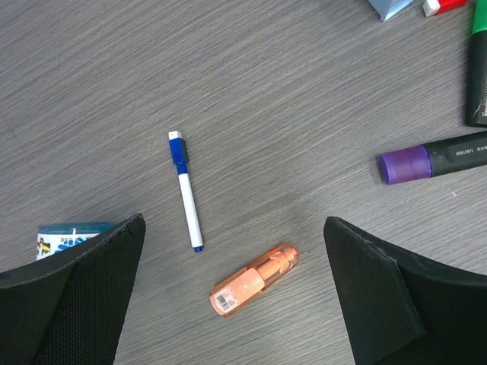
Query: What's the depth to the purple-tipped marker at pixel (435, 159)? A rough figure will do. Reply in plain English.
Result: It's about 23 cm away.
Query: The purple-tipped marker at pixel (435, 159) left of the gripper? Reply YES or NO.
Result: NO
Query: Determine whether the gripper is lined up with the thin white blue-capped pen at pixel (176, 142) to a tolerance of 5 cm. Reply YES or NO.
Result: NO
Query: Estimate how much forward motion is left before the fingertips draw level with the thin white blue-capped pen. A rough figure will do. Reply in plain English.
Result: Roughly 12 cm.
